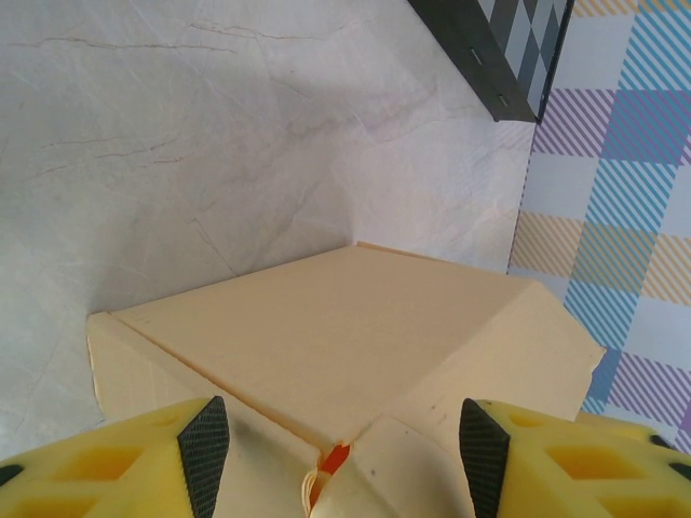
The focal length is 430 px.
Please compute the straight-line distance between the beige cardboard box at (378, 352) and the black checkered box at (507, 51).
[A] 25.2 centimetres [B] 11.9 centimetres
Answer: [A]
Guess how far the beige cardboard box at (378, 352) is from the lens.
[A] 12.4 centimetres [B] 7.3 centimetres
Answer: [A]
